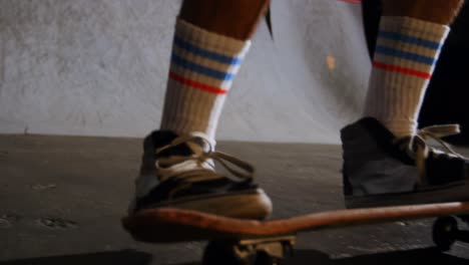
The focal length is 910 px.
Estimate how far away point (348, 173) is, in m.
1.799
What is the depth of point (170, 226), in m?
1.252
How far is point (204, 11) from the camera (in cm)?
142.4
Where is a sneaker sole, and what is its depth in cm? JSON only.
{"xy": [225, 205], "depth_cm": 131.8}
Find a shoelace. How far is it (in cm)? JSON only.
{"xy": [200, 163], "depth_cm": 143.5}
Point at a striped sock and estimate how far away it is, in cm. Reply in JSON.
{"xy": [199, 78], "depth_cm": 146.7}
